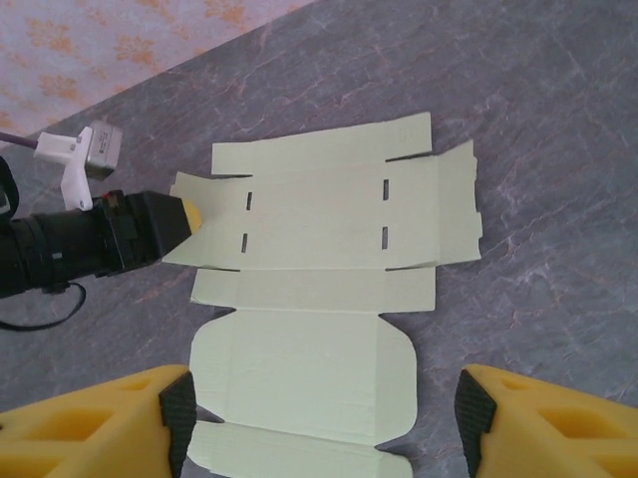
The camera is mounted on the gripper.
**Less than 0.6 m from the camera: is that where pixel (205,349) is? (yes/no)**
Yes

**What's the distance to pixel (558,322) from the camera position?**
About 0.277 m

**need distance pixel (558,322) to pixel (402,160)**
About 0.182 m

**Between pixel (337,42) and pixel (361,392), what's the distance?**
About 0.362 m

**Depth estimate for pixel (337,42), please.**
About 0.430 m

